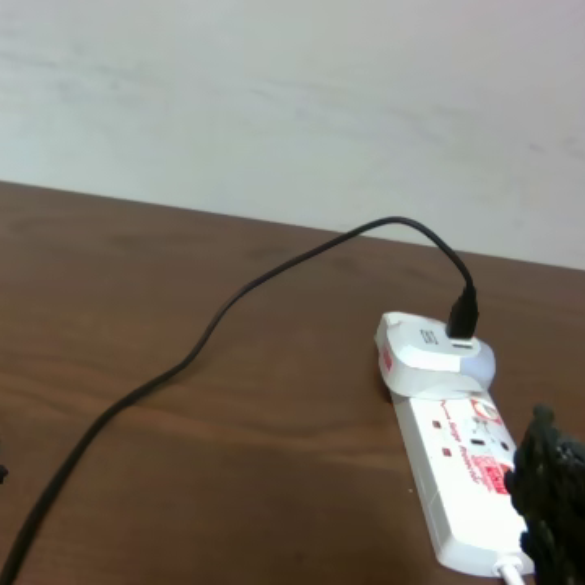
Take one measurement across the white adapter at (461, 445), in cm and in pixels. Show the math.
Real span: about 6.3 cm
Edges: (408, 459), (511, 434)
Span in pixels = sqrt((511 - 408)^2 + (459 - 434)^2) = 106 px
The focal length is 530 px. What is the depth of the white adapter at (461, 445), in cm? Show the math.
Depth = focal length * real span / span in pixels = 530 * 6.3 / 106 = 31.5 cm
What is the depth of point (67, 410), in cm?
32.8
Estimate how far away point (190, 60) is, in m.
0.542
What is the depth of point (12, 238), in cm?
50.8
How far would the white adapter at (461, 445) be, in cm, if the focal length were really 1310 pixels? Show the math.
Depth = focal length * real span / span in pixels = 1310 * 6.3 / 106 = 77.9 cm
